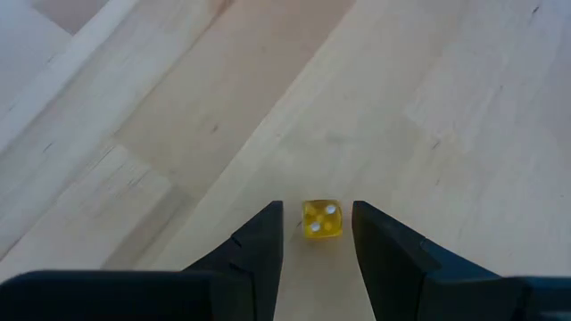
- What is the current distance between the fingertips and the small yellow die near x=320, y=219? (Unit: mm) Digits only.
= 5
